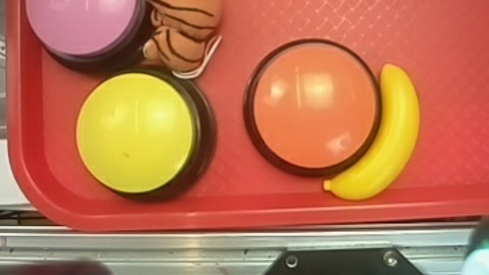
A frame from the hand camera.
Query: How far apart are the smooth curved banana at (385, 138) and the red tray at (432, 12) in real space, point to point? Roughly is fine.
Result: 4in
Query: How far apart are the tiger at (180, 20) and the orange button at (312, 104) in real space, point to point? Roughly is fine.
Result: 4in
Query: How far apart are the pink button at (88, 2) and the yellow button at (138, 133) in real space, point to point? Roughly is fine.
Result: 3in
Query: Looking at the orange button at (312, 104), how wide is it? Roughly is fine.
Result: Something like 3in.
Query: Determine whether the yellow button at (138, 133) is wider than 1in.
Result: yes
